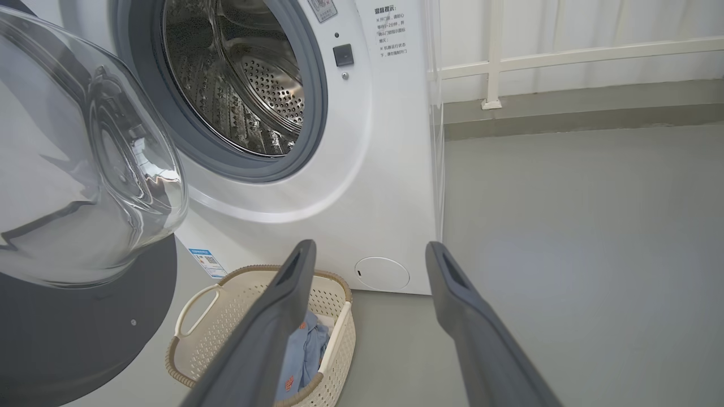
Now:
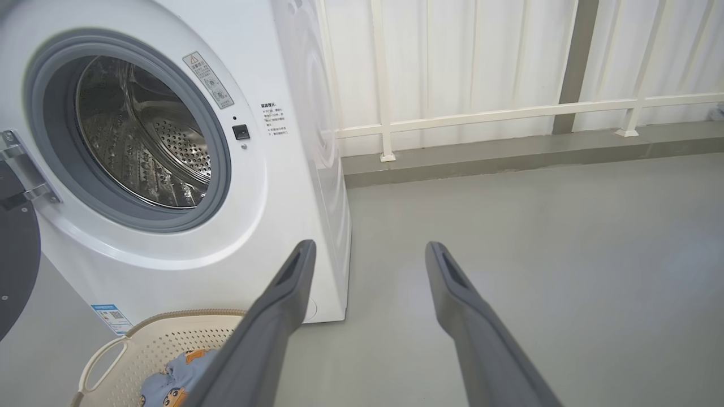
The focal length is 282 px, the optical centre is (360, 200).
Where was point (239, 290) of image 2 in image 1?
[328, 250]
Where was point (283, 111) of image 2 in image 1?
[404, 17]
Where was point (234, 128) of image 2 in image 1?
[335, 49]
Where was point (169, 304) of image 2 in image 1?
[259, 256]
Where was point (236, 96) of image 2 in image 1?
[341, 3]
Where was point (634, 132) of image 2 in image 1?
out of view
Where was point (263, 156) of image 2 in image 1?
[369, 88]
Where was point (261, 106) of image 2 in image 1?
[375, 12]
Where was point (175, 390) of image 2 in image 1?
hidden
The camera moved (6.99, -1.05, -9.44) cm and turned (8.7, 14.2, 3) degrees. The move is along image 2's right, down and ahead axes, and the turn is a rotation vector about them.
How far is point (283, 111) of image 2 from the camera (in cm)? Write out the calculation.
In image 1: (404, 17)
Lens distortion: small
Without the rotation = (404, 17) rotated by (-8.7, -14.2, -3) degrees = (325, 73)
Disparity in x = 325 - 283 = 42 px
Pixels from centre = 325 - 360 = -35 px
Depth = (focal length * move right - pixels from centre * move ahead) / disparity = (282 * 6.99 - (-35) * (-9.44)) / 42 = (1971.18 - 330.4) / 42 = 1640.78 / 42 = 39.1 cm
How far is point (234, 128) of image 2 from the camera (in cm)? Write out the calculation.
In image 1: (335, 49)
Lens distortion: small
Without the rotation = (335, 49) rotated by (-8.7, -14.2, -3) degrees = (259, 97)
Disparity in y = 97 - 128 = -31 px
Pixels from centre = 97 - 200 = -103 px
Depth = (focal length * move down - pixels from centre * move ahead) / disparity = (282 * (-1.05) - (-103) * (-9.44)) / (-31) = (-296.1 - 972.32) / (-31) = -1268.42 / (-31) = 40.9 cm
